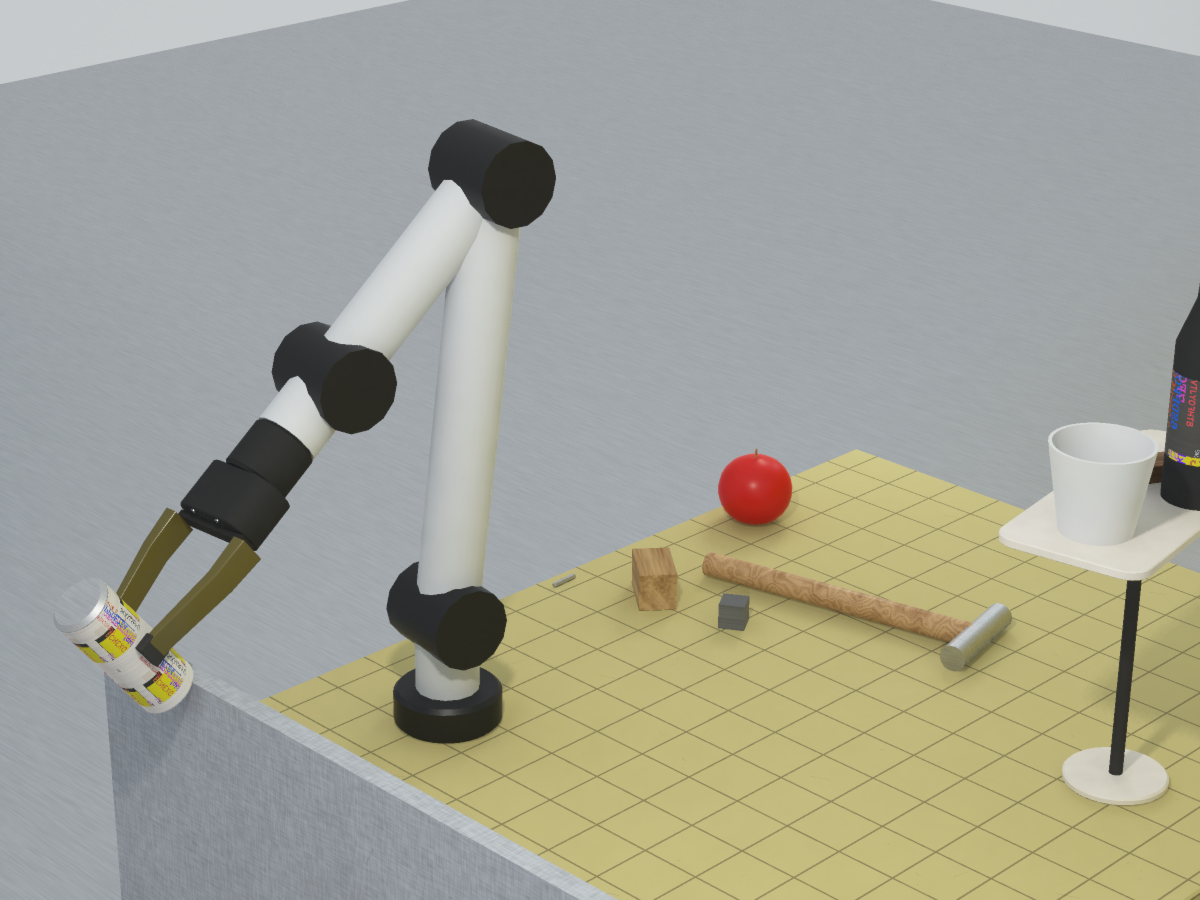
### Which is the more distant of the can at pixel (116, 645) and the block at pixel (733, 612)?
The block.

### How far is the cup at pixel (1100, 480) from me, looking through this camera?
2.03 m.

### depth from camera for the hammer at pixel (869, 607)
2.54 m.

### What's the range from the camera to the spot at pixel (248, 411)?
4.86 m.

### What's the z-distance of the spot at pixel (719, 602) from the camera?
2.53 m.

